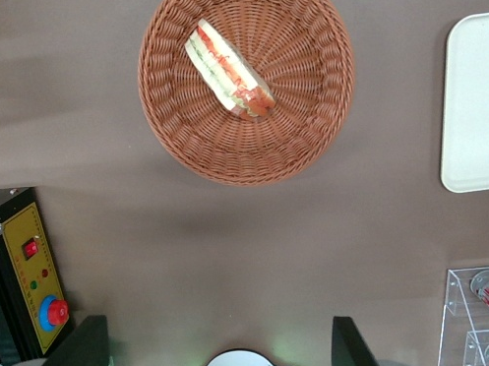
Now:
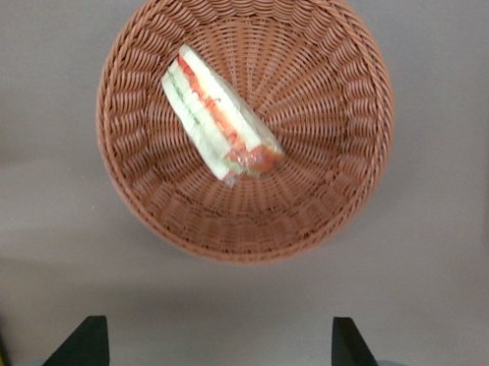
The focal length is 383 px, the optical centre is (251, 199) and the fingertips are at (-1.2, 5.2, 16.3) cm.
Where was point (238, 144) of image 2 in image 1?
[242, 85]
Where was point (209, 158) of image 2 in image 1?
[221, 97]
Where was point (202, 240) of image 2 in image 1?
[214, 168]
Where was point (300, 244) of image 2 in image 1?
[287, 170]
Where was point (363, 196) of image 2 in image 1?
[333, 133]
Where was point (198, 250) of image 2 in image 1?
[211, 174]
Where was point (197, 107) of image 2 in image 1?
[212, 63]
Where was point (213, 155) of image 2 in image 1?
[224, 94]
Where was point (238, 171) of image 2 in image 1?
[242, 106]
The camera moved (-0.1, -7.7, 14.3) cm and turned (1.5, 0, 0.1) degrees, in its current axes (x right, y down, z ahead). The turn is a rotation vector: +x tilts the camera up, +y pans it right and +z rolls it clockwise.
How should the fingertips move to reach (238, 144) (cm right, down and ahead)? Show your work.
Match in image 1: (242, 85)
Lens distortion: small
Without the rotation = (242, 85) rotated by (-1.5, 0, -0.1) degrees = (242, 96)
Shift in y = 96 - 144 = -48 px
Pixels from centre = 96 - 199 = -103 px
Depth = (focal length × move down - pixels from centre × move ahead) / shift = (383 × (-7.7) - (-103) × 14.3) / (-48) = (-2949.1 - (-1472.9)) / (-48) = -1476.2 / (-48) = 30.8 cm
Right of the camera = (x - centre x) × depth / focal length = (238 - 251) × 30.8 / 383 = -1.0 cm
Down from the camera = (y - centre y) × depth / focal length = (144 - 199) × 30.8 / 383 = -4.4 cm
From the fingertips = (right, down, depth) - fingertips = (-1.0, -4.4, 30.8) - (-1.2, 5.2, 16.3) = (0.2, -9.6, 14.5) cm
Is that point where the fingertips would close? no
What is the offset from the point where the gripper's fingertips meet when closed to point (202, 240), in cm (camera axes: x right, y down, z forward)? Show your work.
Match in image 1: (214, 168)
Lens distortion: small
Without the rotation = (214, 168) rotated by (-1.5, 0, -0.1) degrees = (214, 178)
Shift in y = 178 - 240 = -62 px
Pixels from centre = 178 - 199 = -21 px
Depth = (focal length × move down - pixels from centre × move ahead) / shift = (383 × (-7.7) - (-21) × 14.3) / (-62) = (-2949.1 - (-300.3)) / (-62) = -2648.8 / (-62) = 42.7 cm
Right of the camera = (x - centre x) × depth / focal length = (202 - 251) × 42.7 / 383 = -5.5 cm
Down from the camera = (y - centre y) × depth / focal length = (240 - 199) × 42.7 / 383 = 4.6 cm
From the fingertips = (right, down, depth) - fingertips = (-5.5, 4.6, 42.7) - (-1.2, 5.2, 16.3) = (-4.3, -0.6, 26.4) cm
Is that point where the fingertips would close? no
